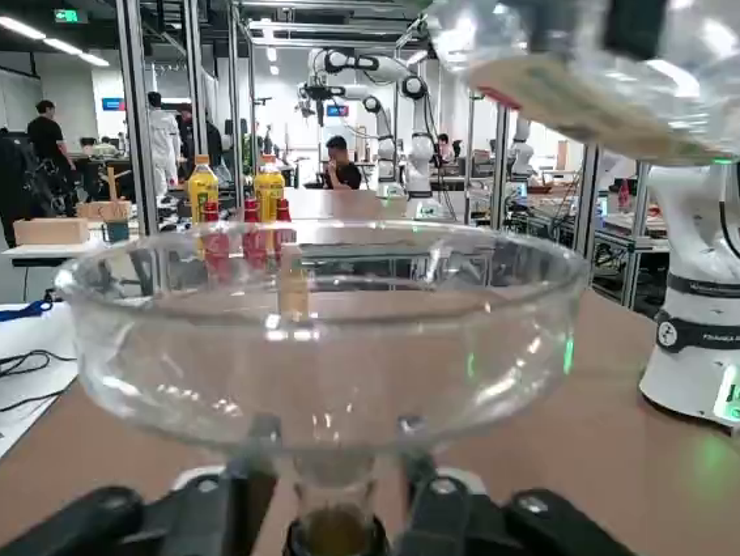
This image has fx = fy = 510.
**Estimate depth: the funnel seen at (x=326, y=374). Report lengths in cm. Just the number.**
8.7

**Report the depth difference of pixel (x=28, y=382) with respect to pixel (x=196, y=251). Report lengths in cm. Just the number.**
69.2

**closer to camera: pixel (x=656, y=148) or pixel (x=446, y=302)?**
pixel (x=446, y=302)

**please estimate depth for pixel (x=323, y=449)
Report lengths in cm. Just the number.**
9.2

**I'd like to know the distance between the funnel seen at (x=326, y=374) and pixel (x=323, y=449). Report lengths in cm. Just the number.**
1.5

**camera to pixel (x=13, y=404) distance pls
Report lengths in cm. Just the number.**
79.1

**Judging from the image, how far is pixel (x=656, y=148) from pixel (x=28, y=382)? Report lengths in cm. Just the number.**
98.3

